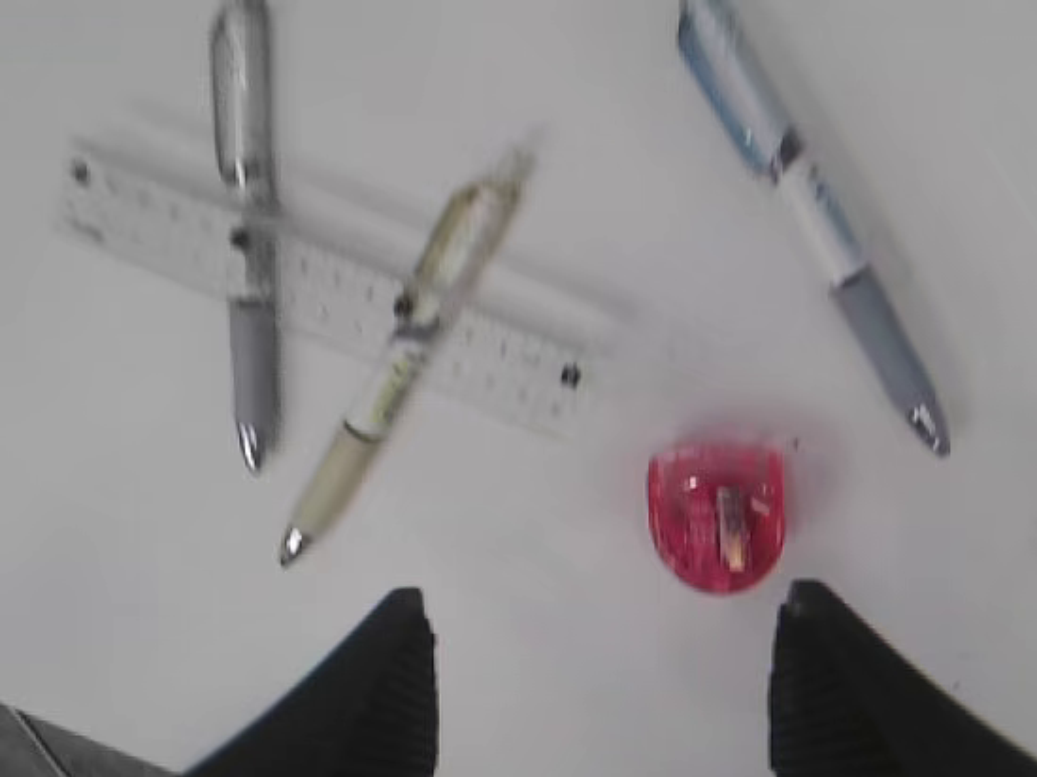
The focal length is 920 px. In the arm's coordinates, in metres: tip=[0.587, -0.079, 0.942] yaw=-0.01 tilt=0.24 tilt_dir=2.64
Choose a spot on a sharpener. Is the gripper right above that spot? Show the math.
Sharpener: at (721, 515)
Where the gripper would land: (698, 352)
Offset right in the picture ≈ 0.009 m
Offset up in the picture ≈ -0.041 m
Picture right, in the arm's axes = (cos(yaw), sin(yaw)) = (cos(-0.01), sin(-0.01)) = (1.000, -0.010)
Picture up, in the arm's axes = (-sin(yaw), cos(yaw)) = (0.010, 1.000)
Move = offset right * picture right + offset up * picture up = 0.009 * (1.000, -0.010) + (-0.041) * (0.010, 1.000) = (0.009, -0.041) m
New position = tip + move = (0.587, -0.079) + (0.009, -0.041) = (0.596, -0.120) m
Distance to move = sqrt(0.009^2 + (-0.041)^2) = 0.042 m
Lined up (within 0.02 m)? 0.042 >= 0.02, so no
